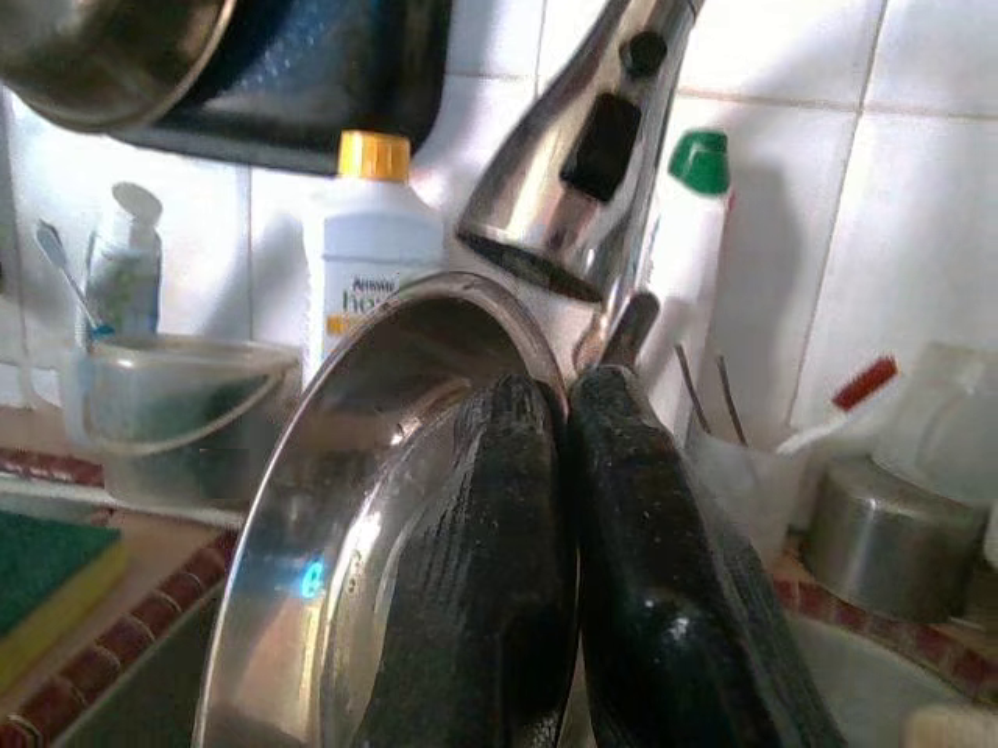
Query: How wide is the yellow cap from the gripper's point of view? Roughly is fine.
Result: 2 cm
Query: longest dimension the yellow cap
(a) 8 cm
(b) 4 cm
(c) 30 cm
(d) 15 cm
Result: (b) 4 cm
